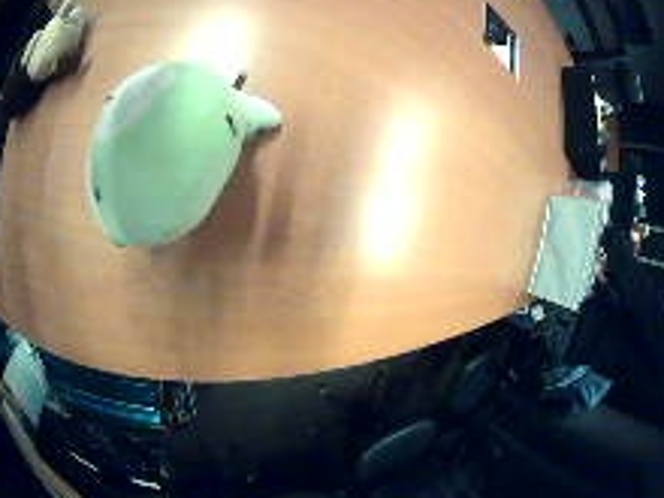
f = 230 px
**Which is nearer to the camera, would you say: pixel 315,149 or pixel 481,291? Return JSON.**
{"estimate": "pixel 315,149"}

**Find the real distance, not the image one, between pixel 502,333 and pixel 445,98. Report lengths in centimeters. Return JSON.**
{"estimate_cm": 131.9}

**Which one is closer up, pixel 381,421 or pixel 384,270? Return JSON.**
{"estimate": "pixel 384,270"}

**Is pixel 526,369 farther from the camera than pixel 445,98? Return JSON.**
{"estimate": true}

**Need depth of pixel 502,333 from the camera. Report lengths in centimeters. Return JSON.**
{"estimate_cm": 102.2}

